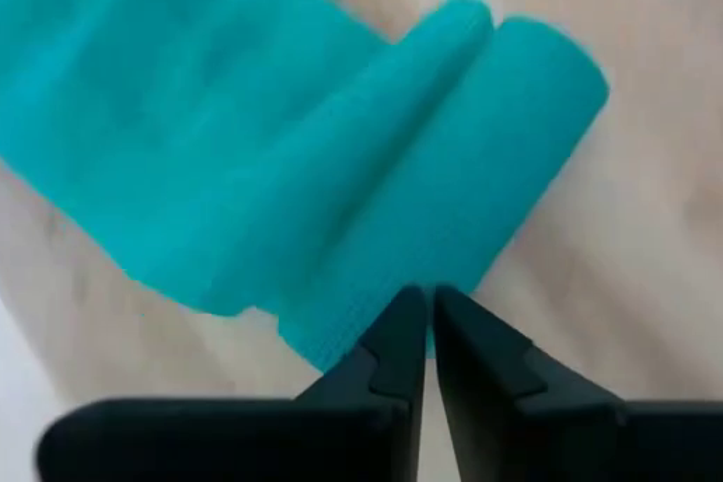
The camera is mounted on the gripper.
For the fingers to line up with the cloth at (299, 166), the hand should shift 3.3 cm to the left.
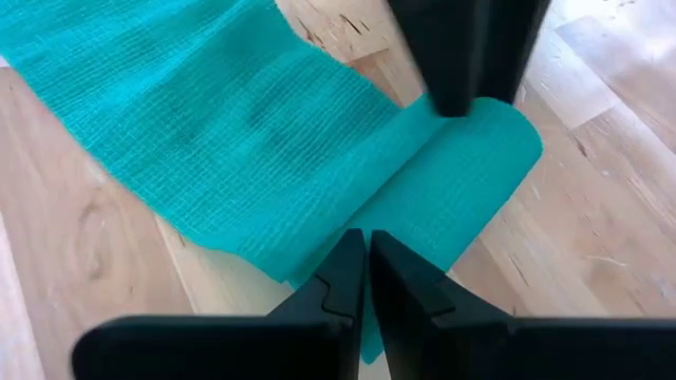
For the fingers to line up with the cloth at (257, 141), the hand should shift 4.2 cm to the left.
